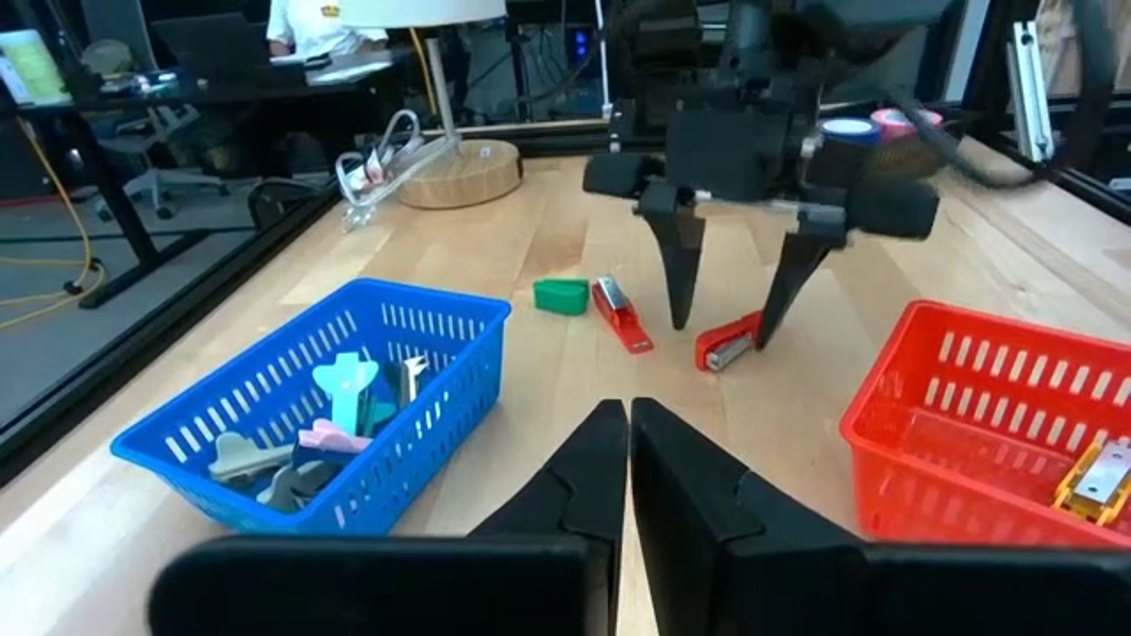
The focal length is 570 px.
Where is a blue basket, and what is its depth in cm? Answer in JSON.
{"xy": [391, 320], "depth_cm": 34.9}
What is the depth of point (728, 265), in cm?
44.6
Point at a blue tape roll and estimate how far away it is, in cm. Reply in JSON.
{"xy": [850, 129], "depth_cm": 54.8}
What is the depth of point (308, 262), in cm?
51.6
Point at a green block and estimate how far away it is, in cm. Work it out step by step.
Position in the image: (559, 292)
Opposite edges: (536, 297), (587, 297)
Span in the image = 587 − 536 = 51 px
True span ≈ 3.8 cm
Distance = focal length × true span / span in the image = 570 × 3.8 / 51 = 42.5 cm
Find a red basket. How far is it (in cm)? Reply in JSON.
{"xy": [992, 396], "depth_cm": 27.3}
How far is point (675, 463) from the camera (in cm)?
7.6
